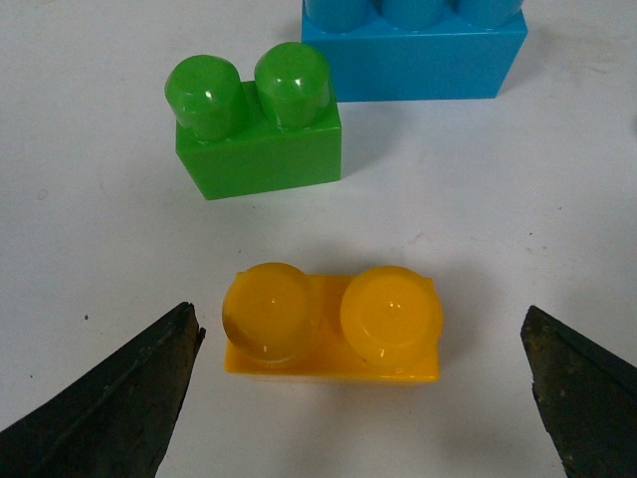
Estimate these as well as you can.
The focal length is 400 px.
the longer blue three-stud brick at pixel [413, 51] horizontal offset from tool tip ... Right by 3 cm.
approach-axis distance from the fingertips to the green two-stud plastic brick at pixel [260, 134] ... 7 cm.
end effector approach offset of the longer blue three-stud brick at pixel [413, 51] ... 11 cm.
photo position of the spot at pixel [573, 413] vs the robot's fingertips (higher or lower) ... Lower.
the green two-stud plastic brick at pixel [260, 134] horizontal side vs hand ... Left.
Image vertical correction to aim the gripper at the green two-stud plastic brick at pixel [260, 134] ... Up.
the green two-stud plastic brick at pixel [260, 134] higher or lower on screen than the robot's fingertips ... Higher.
